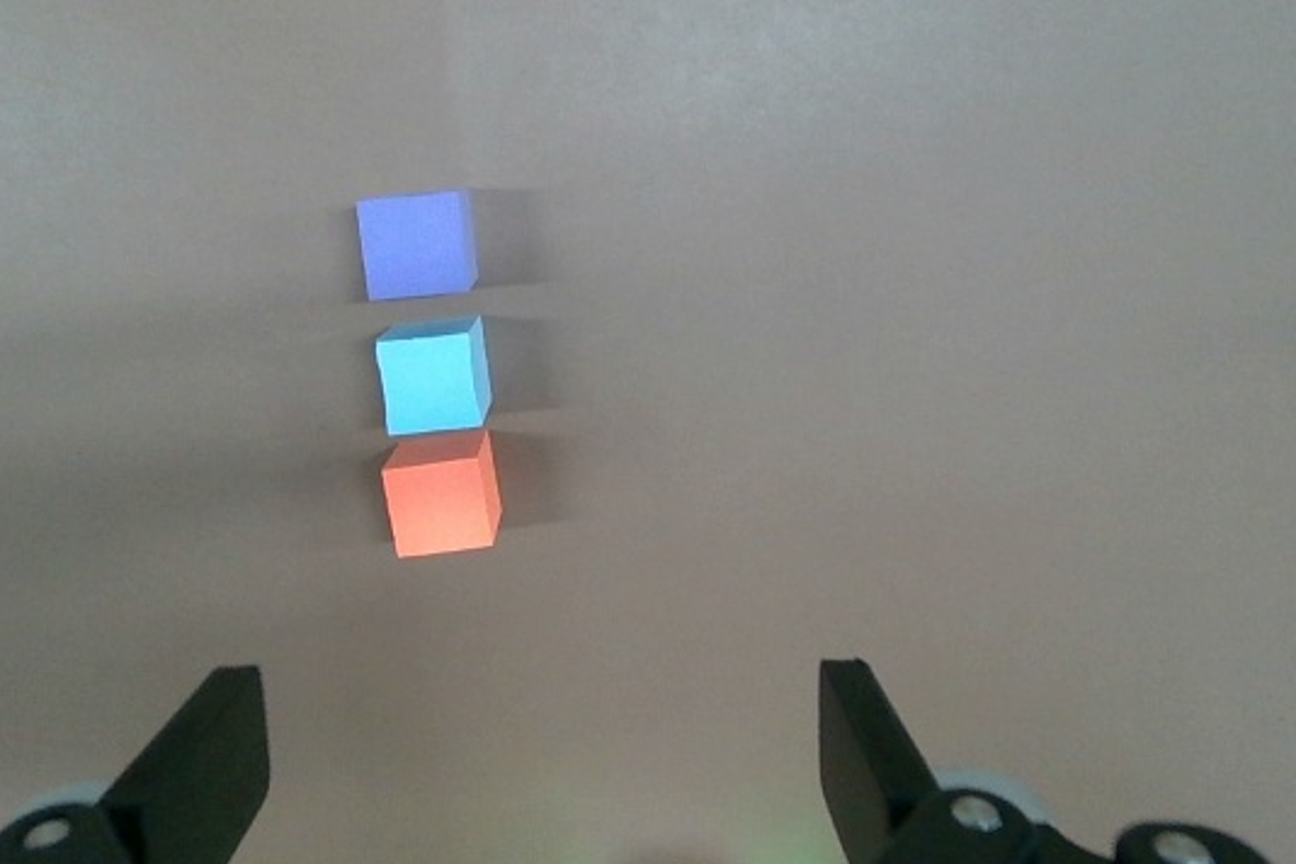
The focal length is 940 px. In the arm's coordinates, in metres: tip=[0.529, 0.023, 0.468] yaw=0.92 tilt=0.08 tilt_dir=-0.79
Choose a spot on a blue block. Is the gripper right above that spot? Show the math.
Blue block: pixel (418, 236)
Going straight down, the gripper lands at: (589, 290)
Gap right in the picture ≈ -0.099 m
Gap up in the picture ≈ 0.043 m
Picture right, in the arm's axes = (cos(yaw), sin(yaw)) = (cos(0.92), sin(0.92)) = (0.606, 0.796)
Picture up, in the arm's axes = (-sin(yaw), cos(yaw)) = (-0.796, 0.606)
Move = gap right × picture right + gap up × picture up = -0.099 × (0.606, 0.796) + 0.043 × (-0.796, 0.606) = (-0.094, -0.053) m
Target = tip + move = (0.529, 0.023) + (-0.094, -0.053) = (0.435, -0.030) m
Distance to move = √((-0.094)² + (-0.053)²) = 0.108 m
Lined up (within 0.02 m)? 0.108 ≥ 0.02, so no
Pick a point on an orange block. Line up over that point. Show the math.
Orange block: pixel (440, 476)
Going straight down, the gripper lands at: (589, 290)
Gap right in the picture ≈ -0.094 m
Gap up in the picture ≈ -0.108 m
Picture right, in the arm's axes = (cos(yaw), sin(yaw)) = (cos(0.92), sin(0.92)) = (0.606, 0.796)
Picture up, in the arm's axes = (-sin(yaw), cos(yaw)) = (-0.796, 0.606)
Move = gap right × picture right + gap up × picture up = -0.094 × (0.606, 0.796) + (-0.108) × (-0.796, 0.606) = (0.029, -0.140) m
Target = tip + move = (0.529, 0.023) + (0.029, -0.140) = (0.558, -0.117) m
Distance to move = √(0.029² + (-0.140)²) = 0.143 m
Lined up already (within 0.02 m)? 0.143 ≥ 0.02, so no
